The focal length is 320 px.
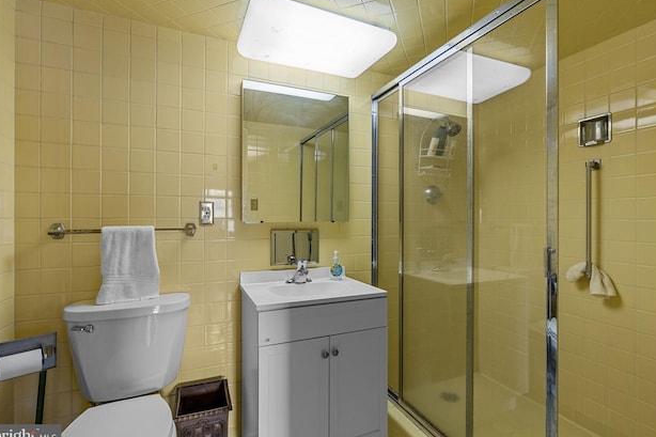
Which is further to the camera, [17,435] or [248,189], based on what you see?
[248,189]

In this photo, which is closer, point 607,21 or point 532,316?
point 532,316

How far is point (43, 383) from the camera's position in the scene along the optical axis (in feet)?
3.92

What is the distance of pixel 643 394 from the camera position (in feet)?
5.02

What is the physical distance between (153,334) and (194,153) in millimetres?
876

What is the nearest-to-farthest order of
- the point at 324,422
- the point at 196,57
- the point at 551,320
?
the point at 551,320 → the point at 324,422 → the point at 196,57

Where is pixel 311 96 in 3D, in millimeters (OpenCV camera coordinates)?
(-97, -711, 1876)

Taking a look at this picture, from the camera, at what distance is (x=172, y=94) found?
1.60 m

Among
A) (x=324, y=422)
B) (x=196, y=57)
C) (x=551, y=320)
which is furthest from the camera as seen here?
(x=196, y=57)

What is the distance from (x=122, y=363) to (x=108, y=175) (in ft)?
2.75

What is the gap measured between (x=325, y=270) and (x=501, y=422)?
1.10 m

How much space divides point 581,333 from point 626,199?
30.5 inches

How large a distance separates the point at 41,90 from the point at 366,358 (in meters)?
1.89

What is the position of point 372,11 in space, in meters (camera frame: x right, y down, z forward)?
(0.20, -0.94, 1.46)

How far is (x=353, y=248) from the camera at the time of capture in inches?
80.0

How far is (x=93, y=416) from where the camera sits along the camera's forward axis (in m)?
1.12

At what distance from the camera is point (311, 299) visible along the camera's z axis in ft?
4.59

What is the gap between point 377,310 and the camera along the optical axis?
5.04 feet

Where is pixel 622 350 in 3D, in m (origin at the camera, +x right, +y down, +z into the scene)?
(1.50, 0.67, 1.62)

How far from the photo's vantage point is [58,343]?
143 centimetres

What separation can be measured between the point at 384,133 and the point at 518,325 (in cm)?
131

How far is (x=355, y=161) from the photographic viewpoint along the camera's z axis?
204 centimetres

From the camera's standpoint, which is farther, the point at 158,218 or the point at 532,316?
the point at 158,218
